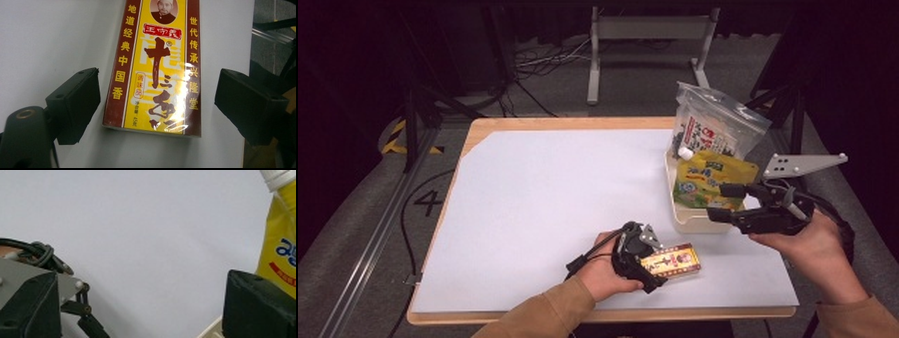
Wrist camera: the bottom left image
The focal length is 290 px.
Depth of point (81, 170) from the viewer?
(A) 95.1 centimeters
(B) 54.4 centimeters
Answer:
B
Depth of point (104, 270) from the viewer?
(A) 152.8 centimeters
(B) 77.1 centimeters
(C) 38.9 centimeters
Answer:
C
Depth of point (128, 183) from the viewer?
(A) 25.2 centimeters
(B) 12.5 centimeters
(C) 50.8 centimeters
Answer:
C
Depth of point (282, 333) from the viewer?
(A) 7.4 centimeters
(B) 4.8 centimeters
Answer:
A
